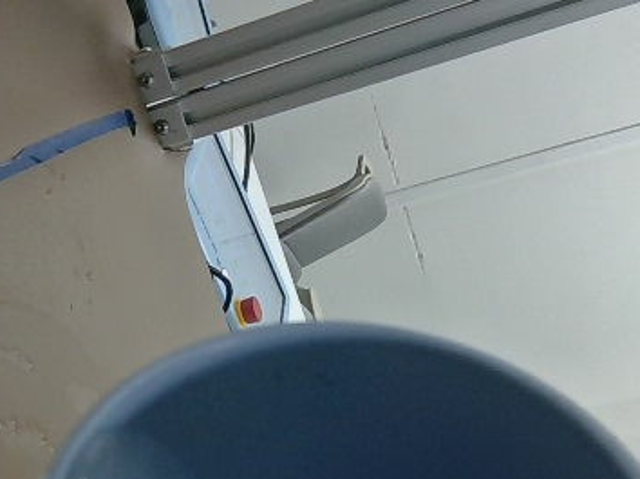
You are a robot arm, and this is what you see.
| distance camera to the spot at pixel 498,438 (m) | 0.17 |
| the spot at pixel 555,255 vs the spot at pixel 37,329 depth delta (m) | 2.20 |
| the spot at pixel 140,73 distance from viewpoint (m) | 0.55 |
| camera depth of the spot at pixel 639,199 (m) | 2.49 |
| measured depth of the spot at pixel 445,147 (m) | 2.50 |
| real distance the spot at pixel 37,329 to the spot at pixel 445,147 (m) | 2.22 |
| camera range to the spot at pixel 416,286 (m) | 2.63 |
